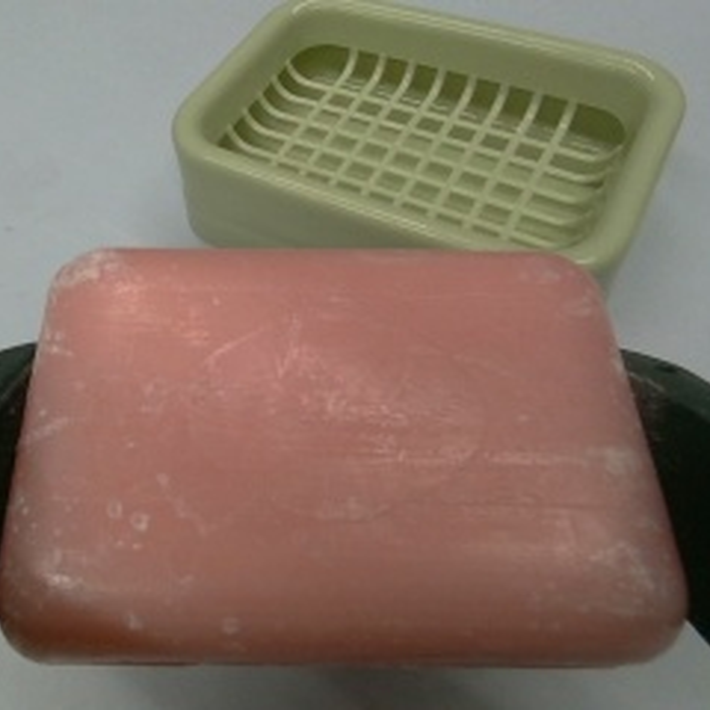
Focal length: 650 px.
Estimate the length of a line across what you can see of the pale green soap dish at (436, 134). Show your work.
True size ≈ 12.5 cm
Edge pixels: (176, 112), (666, 156)
Apparent size = √((666 − 176)² + (156 − 112)²) = 492 px
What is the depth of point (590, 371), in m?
0.08
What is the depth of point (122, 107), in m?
0.24
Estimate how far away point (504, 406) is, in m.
0.07
